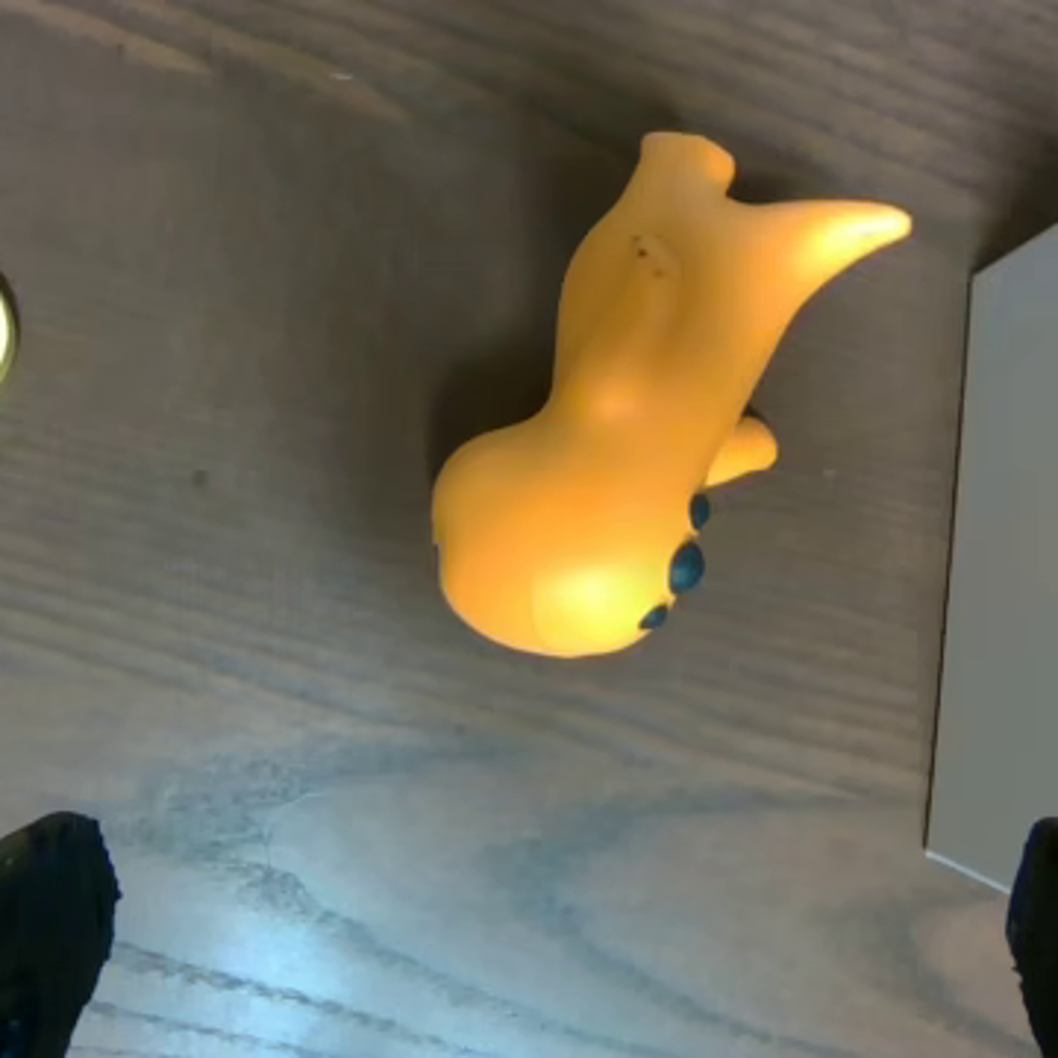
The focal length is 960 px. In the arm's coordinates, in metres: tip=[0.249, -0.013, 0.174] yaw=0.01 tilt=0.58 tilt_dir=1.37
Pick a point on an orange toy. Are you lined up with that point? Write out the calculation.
Orange toy: pixel (571, 501)
Spot straight below the gripper: (453, 716)
Error right in the picture ~ 0.024 m
Error up in the picture ~ 0.055 m
Picture right, in the arm's axes = (cos(yaw), sin(yaw)) = (cos(0.01), sin(0.01)) = (1.000, 0.010)
Picture up, in the arm's axes = (-sin(yaw), cos(yaw)) = (-0.010, 1.000)
Move = error right * picture right + error up * picture up = 0.024 * (1.000, 0.010) + 0.055 * (-0.010, 1.000) = (0.023, 0.055) m
Goal = tip + move = (0.249, -0.013) + (0.023, 0.055) = (0.272, 0.042) m
Distance to move = sqrt(0.023**2 + 0.055**2) = 0.060 m
Lined up (within 0.02 m)? 0.060 >= 0.02, so no
